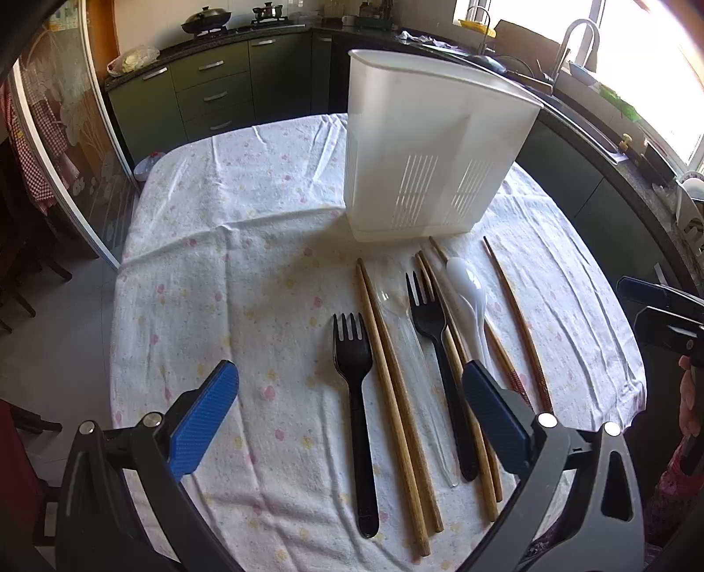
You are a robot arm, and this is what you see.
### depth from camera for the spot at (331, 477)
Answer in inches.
5.7 in.

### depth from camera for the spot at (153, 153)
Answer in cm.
120.8 cm.

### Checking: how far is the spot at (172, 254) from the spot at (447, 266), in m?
0.261 m.

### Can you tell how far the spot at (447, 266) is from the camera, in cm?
23.0 cm.

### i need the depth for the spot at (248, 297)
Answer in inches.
8.2 in.

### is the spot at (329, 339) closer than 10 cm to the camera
No.

